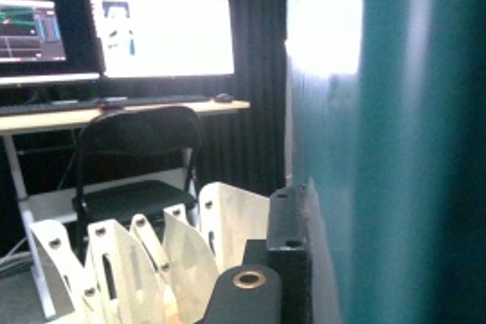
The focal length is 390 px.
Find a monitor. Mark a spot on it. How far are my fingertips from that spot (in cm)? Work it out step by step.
Where the fingertips would meet: at (319, 231), depth ~ 11.4 cm
Monitor: at (162, 33), depth ~ 168.9 cm
Forward = object depth - fingertip depth = 168.9 - 11.4 = 157.5 cm
Right of the fingertips ~ -54.5 cm
Down from the fingertips ~ -75.7 cm
Total distance = sqrt(forward**2 + right**2 + down**2) = sqrt(157.5**2 + (-54.5)**2 + (-75.7)**2) = 183.0 cm
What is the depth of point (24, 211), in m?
1.540
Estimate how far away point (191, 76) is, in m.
1.824
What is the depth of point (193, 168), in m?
1.437
